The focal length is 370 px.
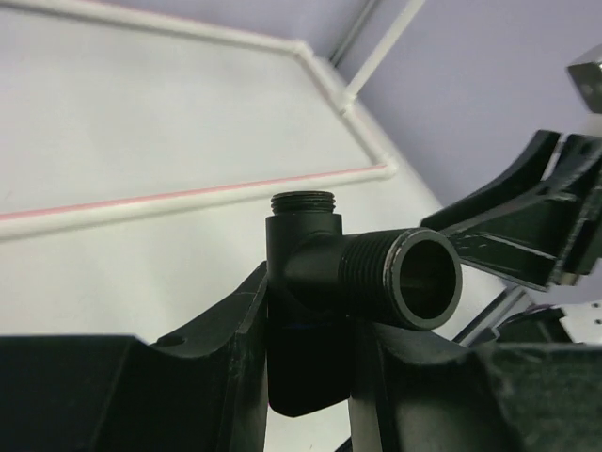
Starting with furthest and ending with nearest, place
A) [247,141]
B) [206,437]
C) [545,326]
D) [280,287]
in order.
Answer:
[247,141], [545,326], [280,287], [206,437]

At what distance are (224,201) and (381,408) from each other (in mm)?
444

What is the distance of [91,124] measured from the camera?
0.468 metres

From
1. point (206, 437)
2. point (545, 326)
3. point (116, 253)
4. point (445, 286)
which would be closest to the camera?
point (206, 437)

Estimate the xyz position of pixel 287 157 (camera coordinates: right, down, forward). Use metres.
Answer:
(-0.032, -0.118, 0.633)

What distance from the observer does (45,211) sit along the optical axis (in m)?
0.353

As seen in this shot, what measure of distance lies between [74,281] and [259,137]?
1.214 feet

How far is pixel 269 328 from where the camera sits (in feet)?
0.366

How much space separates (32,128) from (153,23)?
33.4cm

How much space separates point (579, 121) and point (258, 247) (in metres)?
0.616

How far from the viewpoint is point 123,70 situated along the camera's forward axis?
554 millimetres

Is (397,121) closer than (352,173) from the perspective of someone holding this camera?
No

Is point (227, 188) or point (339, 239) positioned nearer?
point (339, 239)

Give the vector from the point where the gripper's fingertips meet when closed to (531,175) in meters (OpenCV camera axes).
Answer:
(0.166, -0.057, 0.119)

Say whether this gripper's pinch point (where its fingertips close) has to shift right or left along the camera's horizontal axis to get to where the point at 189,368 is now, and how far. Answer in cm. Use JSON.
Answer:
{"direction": "left", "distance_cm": 1.7}

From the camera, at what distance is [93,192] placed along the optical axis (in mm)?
414

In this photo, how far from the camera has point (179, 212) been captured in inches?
17.96

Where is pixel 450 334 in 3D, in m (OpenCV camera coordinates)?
(0.230, 0.172, 0.584)

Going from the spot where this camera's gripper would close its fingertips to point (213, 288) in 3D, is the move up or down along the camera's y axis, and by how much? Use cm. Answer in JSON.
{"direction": "down", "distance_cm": 5.2}

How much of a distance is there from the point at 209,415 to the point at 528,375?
0.051 m

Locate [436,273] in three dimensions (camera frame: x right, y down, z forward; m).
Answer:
(0.031, 0.011, 0.088)

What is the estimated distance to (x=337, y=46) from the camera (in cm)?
98.0

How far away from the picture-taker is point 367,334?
9.3 centimetres

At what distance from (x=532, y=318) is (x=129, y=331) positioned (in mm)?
471

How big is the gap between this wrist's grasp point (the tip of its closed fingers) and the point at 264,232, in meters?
0.365

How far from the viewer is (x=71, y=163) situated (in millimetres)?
421

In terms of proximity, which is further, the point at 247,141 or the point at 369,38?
the point at 369,38
